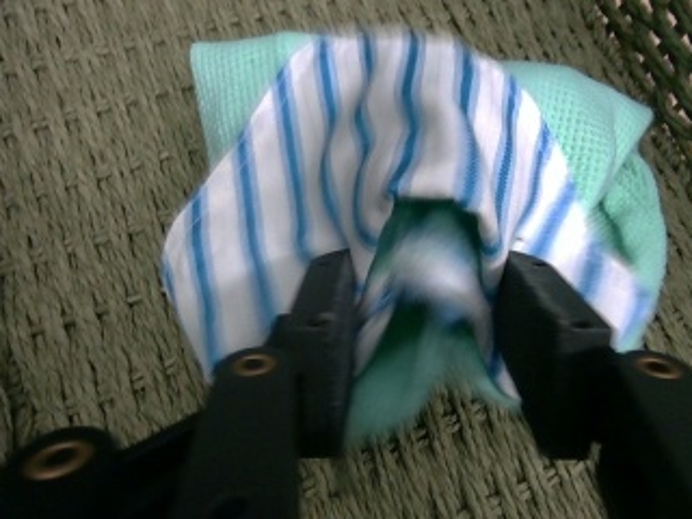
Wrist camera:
Find out if the spot at (1, 282) is farther than 0.24 m from the camera
No.
Camera distance of the spot at (628, 386)?
0.061 m.
Does the spot at (20, 308) appear deeper in the image than the spot at (427, 29)?
No.
Length of the straight line joining the spot at (20, 308) and the spot at (1, 282)?
0.011 m.
The spot at (89, 344) is it farther from camera than the spot at (325, 100)?
Yes.
Depth estimate for the spot at (597, 156), please.
0.138 m.
